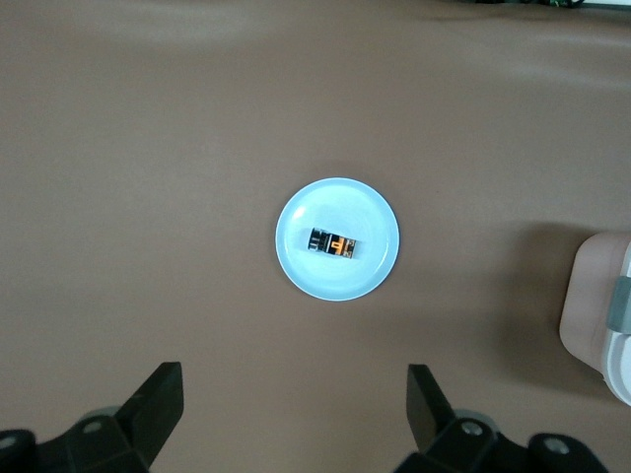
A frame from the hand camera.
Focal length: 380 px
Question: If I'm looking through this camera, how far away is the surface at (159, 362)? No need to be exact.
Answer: 61cm or so.

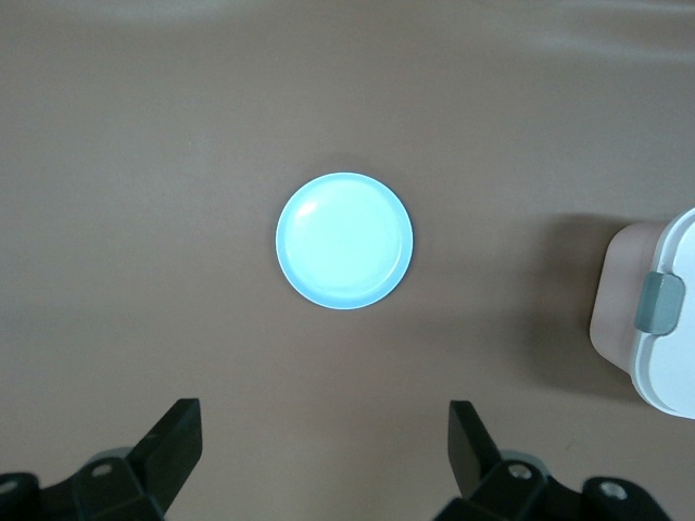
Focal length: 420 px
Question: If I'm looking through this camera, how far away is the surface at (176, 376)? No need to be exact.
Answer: 61cm or so.

